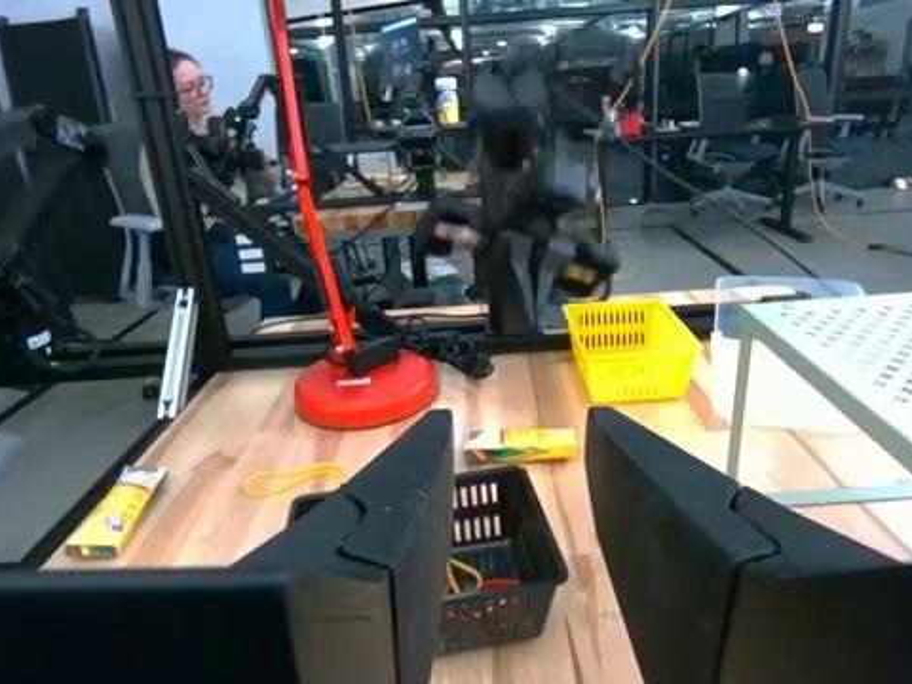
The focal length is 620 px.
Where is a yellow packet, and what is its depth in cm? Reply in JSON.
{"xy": [103, 532], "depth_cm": 44.3}
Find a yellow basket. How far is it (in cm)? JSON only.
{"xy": [635, 331], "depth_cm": 71.1}
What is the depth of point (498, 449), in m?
0.517
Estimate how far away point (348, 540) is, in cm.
6.3
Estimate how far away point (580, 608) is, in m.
0.374
